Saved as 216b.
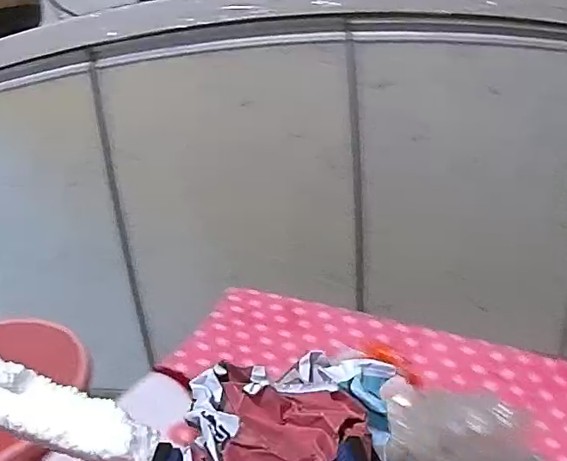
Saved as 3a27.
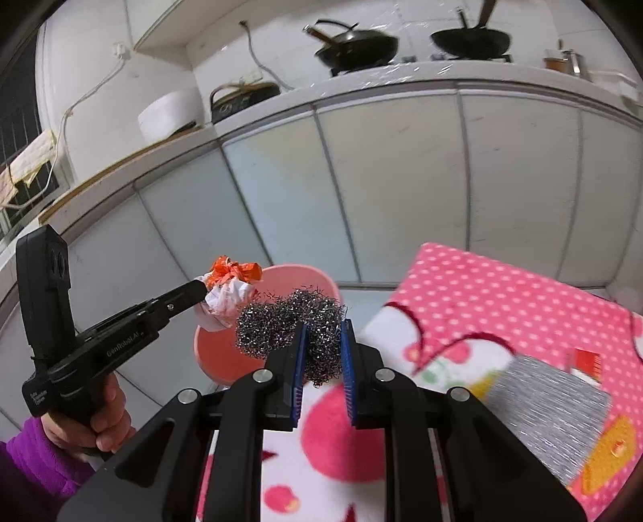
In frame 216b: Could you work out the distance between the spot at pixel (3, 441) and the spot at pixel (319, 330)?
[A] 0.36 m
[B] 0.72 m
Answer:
A
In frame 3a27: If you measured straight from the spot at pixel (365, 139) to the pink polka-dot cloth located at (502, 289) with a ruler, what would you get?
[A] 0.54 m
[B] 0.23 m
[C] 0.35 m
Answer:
A
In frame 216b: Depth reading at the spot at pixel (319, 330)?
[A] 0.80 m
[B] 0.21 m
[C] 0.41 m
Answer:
C
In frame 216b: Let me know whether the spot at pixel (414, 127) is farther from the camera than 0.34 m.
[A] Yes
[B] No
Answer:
A
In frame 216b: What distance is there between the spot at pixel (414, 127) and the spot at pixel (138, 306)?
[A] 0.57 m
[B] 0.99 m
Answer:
A
